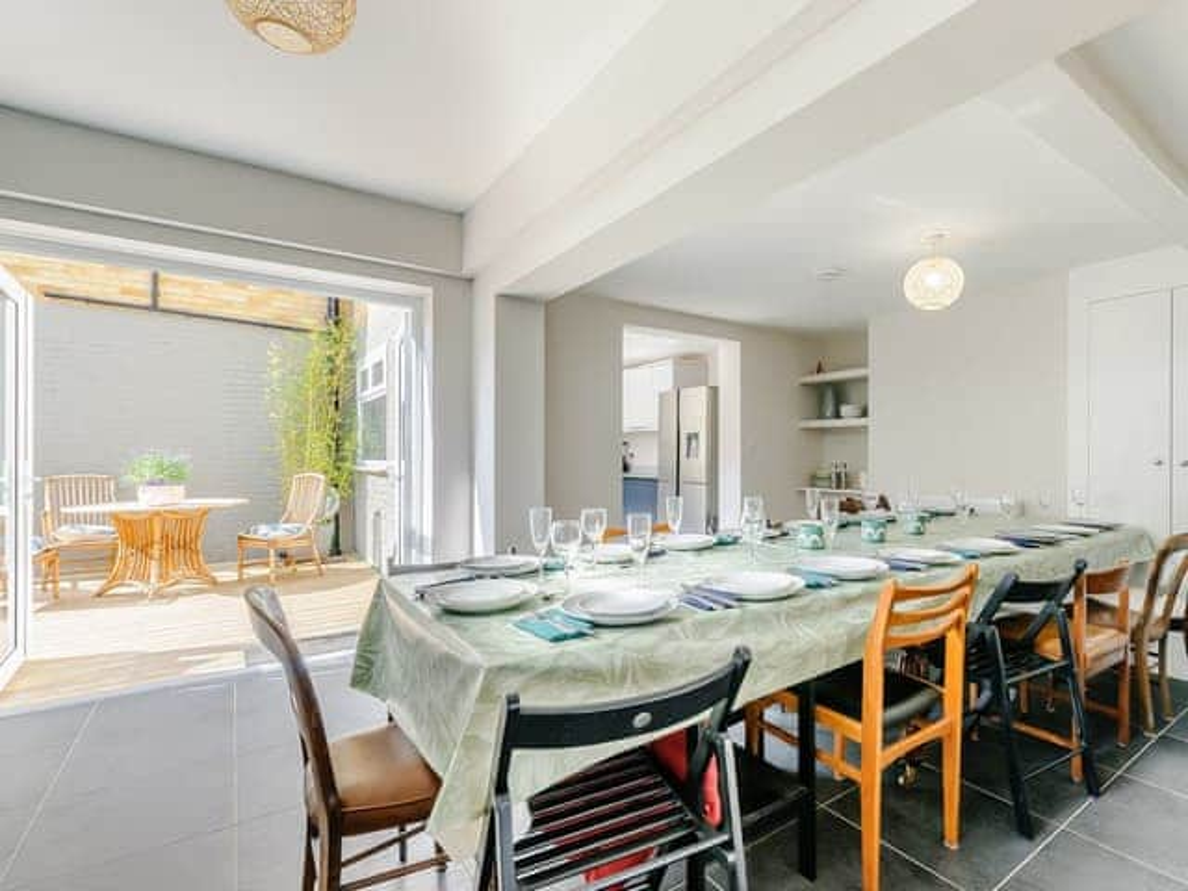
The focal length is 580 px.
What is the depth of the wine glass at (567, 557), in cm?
172.1
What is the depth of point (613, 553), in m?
2.012
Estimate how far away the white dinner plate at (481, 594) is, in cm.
150.9
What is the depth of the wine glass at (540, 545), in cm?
175.4
